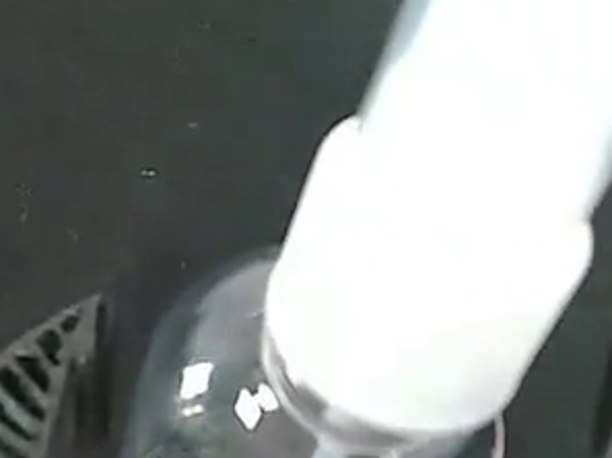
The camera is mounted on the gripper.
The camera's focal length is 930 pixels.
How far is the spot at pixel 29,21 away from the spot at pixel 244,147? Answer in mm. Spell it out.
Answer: Fifty-nine millimetres
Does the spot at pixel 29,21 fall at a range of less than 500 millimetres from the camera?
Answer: Yep
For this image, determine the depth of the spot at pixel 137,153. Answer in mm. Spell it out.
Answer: Two hundred two millimetres
